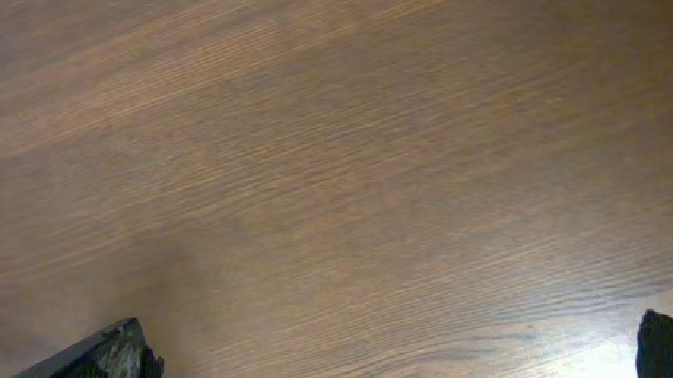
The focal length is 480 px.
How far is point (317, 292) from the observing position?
1.251ft

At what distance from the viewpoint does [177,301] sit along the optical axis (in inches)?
15.52

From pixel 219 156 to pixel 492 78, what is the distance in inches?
8.96

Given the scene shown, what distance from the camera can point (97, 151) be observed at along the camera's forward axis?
40.2cm

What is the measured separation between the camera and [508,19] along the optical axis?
1.191 ft

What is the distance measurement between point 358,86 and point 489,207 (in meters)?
0.142

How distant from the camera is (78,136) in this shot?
404 millimetres

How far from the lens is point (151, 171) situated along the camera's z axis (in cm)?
39.6

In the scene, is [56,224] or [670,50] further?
[56,224]

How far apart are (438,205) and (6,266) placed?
0.356 meters

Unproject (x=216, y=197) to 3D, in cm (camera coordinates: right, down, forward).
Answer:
(-9.5, 0.7, 39.0)

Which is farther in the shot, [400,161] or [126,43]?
[126,43]

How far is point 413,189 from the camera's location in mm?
372

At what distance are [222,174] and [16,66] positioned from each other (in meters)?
0.198

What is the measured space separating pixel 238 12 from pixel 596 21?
288mm

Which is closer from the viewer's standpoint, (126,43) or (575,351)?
(575,351)

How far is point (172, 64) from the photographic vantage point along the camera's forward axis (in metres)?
0.395

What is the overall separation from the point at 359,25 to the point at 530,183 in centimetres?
18.5

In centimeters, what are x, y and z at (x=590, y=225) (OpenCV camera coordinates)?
(20.0, 2.9, 35.7)

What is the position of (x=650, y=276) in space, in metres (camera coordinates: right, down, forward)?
(0.246, 0.069, 0.353)

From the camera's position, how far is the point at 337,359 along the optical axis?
380 mm
